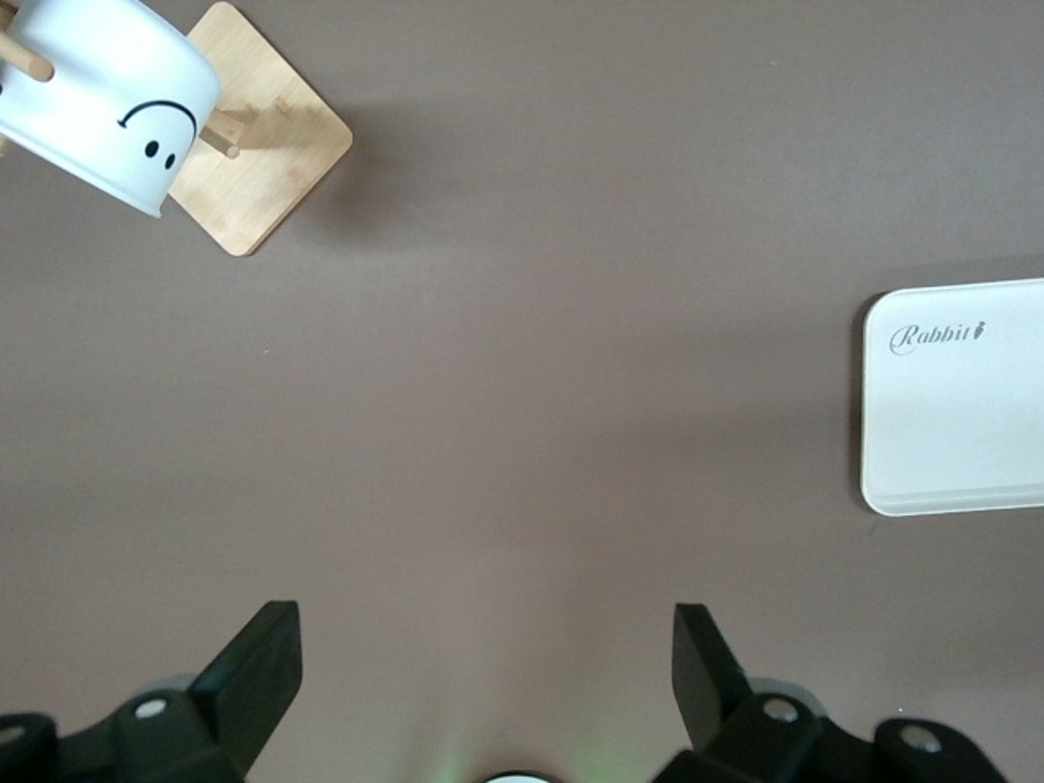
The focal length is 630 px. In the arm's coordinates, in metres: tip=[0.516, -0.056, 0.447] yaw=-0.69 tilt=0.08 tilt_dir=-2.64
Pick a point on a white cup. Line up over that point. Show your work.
White cup: at (124, 106)
Going straight down, the gripper lands at: (530, 387)
Gap right in the picture ≈ -0.187 m
Gap up in the picture ≈ 0.184 m
Picture right, in the arm's axes = (cos(yaw), sin(yaw)) = (cos(-0.69), sin(-0.69)) = (0.771, -0.637)
Picture up, in the arm's axes = (-sin(yaw), cos(yaw)) = (0.637, 0.771)
Move = gap right × picture right + gap up × picture up = -0.187 × (0.771, -0.637) + 0.184 × (0.637, 0.771) = (-0.027, 0.261) m
New position = tip + move = (0.516, -0.056) + (-0.027, 0.261) = (0.489, 0.205) m
Distance to move = √((-0.027)² + 0.261²) = 0.262 m
Already lined up (within 0.02 m)? 0.262 ≥ 0.02, so no
